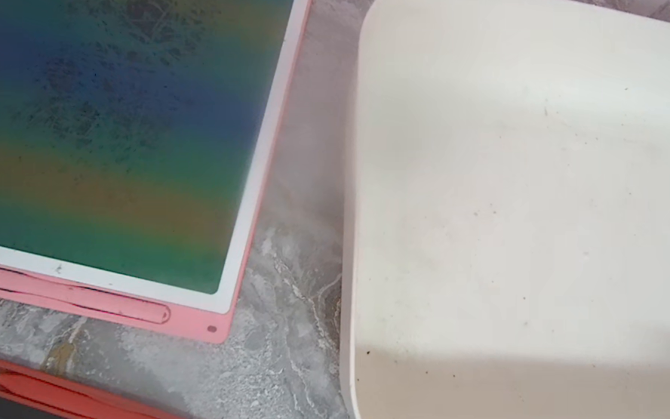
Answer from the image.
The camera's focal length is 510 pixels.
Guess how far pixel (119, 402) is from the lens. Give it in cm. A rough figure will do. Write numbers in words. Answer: twenty-eight centimetres
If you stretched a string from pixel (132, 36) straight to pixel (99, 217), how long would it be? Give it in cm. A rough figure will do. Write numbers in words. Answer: eleven centimetres
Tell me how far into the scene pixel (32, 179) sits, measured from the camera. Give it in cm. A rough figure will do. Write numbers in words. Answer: thirty centimetres
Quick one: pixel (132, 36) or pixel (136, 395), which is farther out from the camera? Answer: pixel (132, 36)
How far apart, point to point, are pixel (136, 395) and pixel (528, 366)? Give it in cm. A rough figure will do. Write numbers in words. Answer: twenty-three centimetres
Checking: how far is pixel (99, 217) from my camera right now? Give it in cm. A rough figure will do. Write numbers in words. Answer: thirty centimetres
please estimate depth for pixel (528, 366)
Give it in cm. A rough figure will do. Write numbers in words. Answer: thirty-one centimetres
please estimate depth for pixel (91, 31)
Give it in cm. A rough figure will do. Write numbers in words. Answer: thirty-three centimetres
